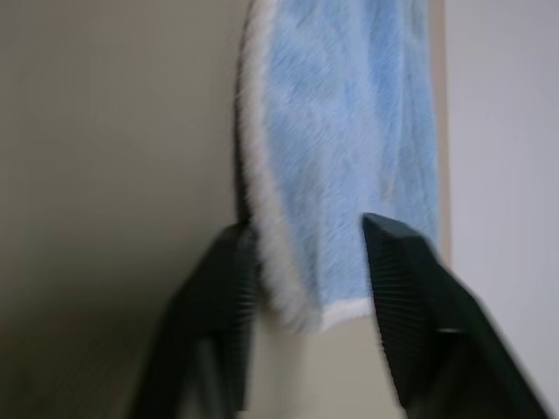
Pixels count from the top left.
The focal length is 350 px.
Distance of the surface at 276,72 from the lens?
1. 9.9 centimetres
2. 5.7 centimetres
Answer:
1
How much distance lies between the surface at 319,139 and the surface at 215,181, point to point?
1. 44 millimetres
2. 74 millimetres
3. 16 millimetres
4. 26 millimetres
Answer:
1
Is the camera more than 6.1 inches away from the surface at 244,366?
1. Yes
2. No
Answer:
2
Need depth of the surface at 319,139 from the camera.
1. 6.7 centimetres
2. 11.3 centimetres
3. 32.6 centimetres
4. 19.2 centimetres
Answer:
2
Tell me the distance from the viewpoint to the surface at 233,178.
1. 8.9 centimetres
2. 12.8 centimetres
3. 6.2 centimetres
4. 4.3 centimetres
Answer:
1
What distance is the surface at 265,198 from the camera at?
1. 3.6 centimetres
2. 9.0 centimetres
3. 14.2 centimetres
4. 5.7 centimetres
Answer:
2
